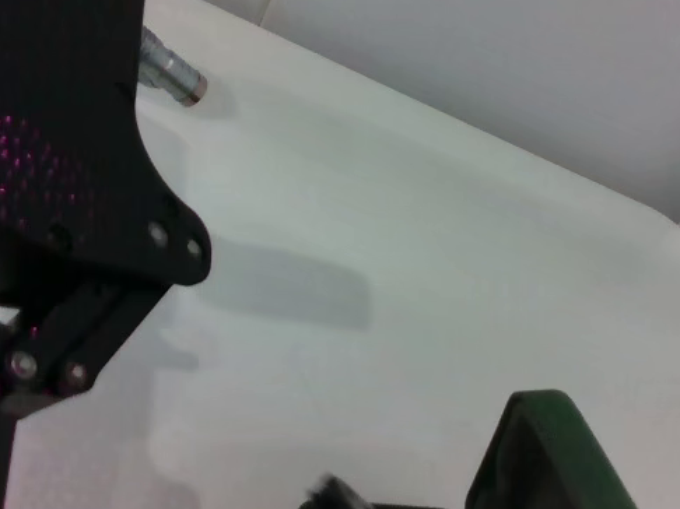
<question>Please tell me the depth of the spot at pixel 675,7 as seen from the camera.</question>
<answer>67.7 centimetres</answer>
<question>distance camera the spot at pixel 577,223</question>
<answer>64.8 centimetres</answer>
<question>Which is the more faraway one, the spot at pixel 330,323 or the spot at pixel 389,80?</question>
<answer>The spot at pixel 389,80</answer>
